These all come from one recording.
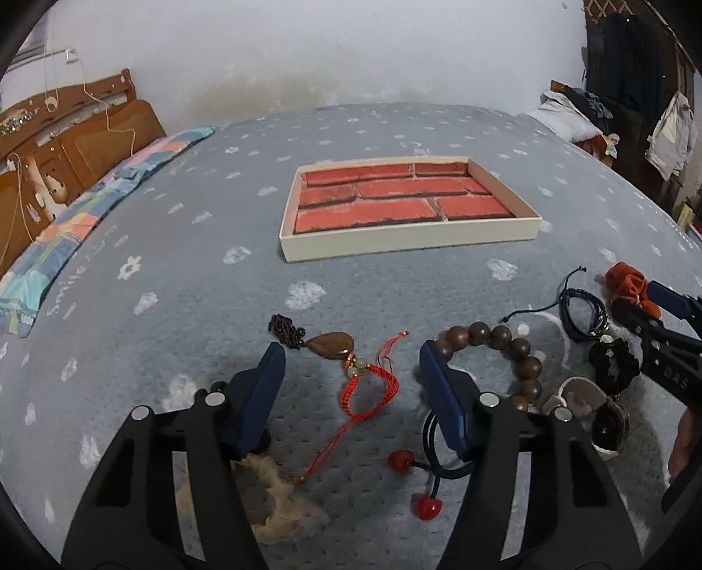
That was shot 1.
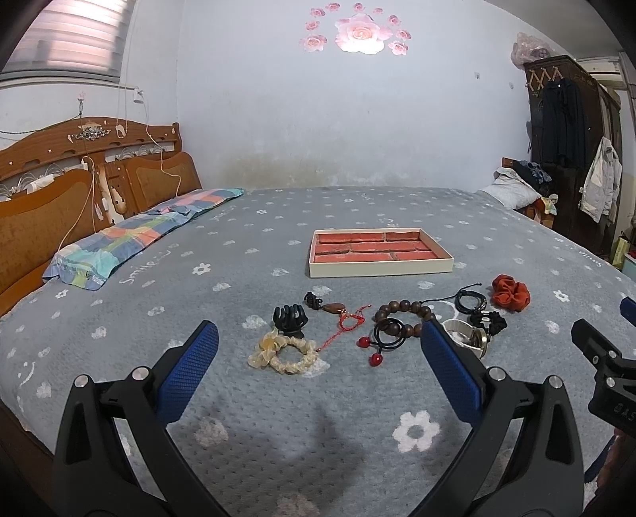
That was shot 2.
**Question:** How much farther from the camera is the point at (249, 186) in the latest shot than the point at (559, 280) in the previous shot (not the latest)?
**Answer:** 60.5 in.

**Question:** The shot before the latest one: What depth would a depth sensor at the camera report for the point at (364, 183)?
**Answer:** 17.7 in.

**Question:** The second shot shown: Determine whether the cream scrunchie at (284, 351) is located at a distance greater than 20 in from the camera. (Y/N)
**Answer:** N.

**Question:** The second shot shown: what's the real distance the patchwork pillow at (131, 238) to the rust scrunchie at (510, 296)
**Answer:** 42.0 in.

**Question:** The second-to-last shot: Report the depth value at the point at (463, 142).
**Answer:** 25.4 in.

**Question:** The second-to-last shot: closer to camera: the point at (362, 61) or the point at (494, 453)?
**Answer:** The point at (494, 453).

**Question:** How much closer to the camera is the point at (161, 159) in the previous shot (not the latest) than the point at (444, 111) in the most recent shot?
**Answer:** 27.4 in.

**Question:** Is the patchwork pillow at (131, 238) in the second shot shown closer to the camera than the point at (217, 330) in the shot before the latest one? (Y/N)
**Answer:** N.

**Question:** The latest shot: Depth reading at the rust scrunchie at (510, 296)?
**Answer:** 13.2 in.

